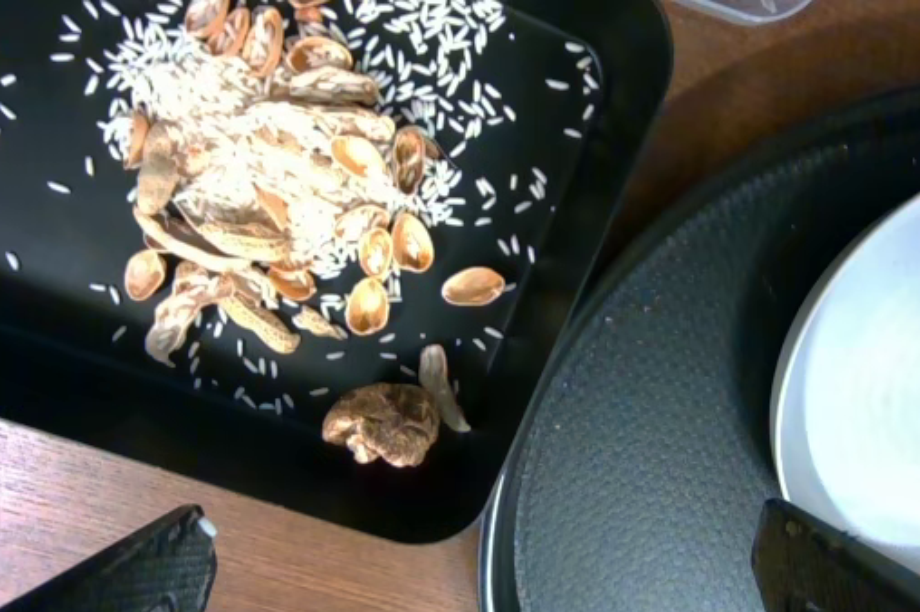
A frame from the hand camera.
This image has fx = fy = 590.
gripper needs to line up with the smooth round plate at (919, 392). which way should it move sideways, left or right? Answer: right
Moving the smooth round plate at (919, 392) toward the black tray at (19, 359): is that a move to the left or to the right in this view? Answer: left
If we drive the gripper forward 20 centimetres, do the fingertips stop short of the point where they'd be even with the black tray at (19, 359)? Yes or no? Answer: no
